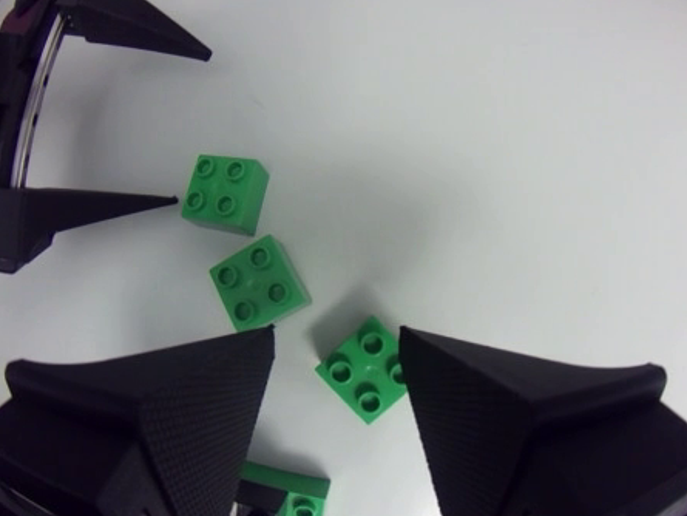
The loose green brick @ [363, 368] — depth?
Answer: 5.1 inches
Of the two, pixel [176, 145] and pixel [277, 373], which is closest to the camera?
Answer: Pixel [277, 373]
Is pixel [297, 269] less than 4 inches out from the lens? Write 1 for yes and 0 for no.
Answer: 0
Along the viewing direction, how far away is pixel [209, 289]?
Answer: 6.3 inches
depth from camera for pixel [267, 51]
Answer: 7.0 inches
